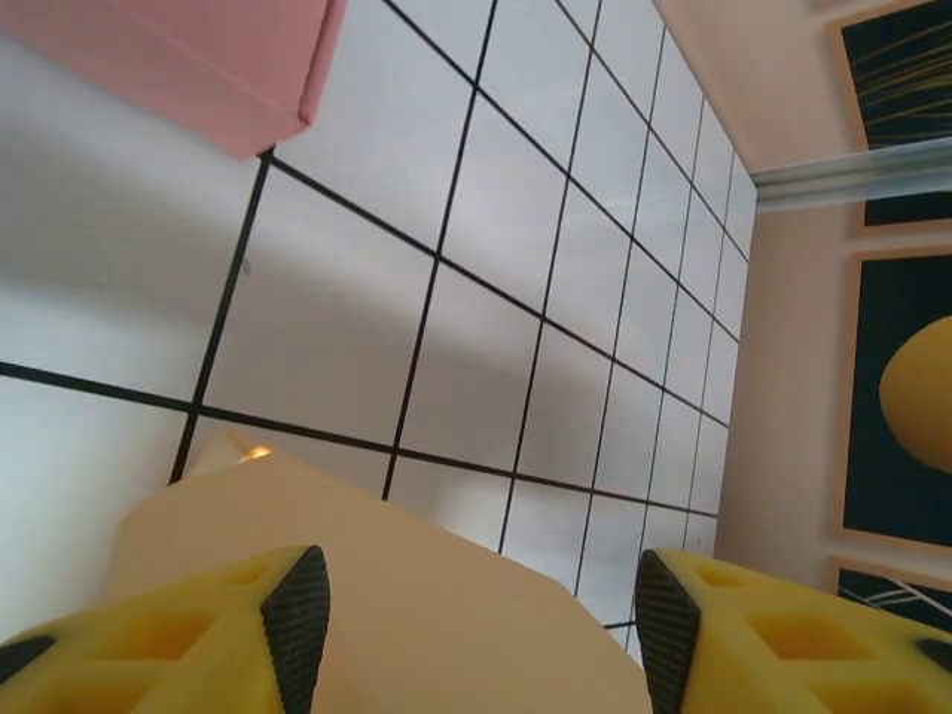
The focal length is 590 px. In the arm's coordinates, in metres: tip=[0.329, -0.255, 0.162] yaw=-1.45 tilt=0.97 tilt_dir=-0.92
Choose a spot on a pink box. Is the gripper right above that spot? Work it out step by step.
Pink box: pixel (235, 70)
Spot straight below the gripper: (111, 456)
Error right in the picture ≈ 0.021 m
Error up in the picture ≈ 0.118 m
Picture right, in the arm's axes = (cos(yaw), sin(yaw)) = (cos(-1.45), sin(-1.45)) = (0.121, -0.993)
Picture up, in the arm's axes = (-sin(yaw), cos(yaw)) = (0.993, 0.121)
Move = error right · picture right + error up · picture up = 0.021 · (0.121, -0.993) + 0.118 · (0.993, 0.121) = (0.120, -0.007) m
Target = tip + move = (0.329, -0.255) + (0.120, -0.007) = (0.449, -0.262) m
Distance to move = √(0.120² + (-0.007)²) = 0.120 m
Lined up (within 0.02 m)? 0.120 ≥ 0.02, so no
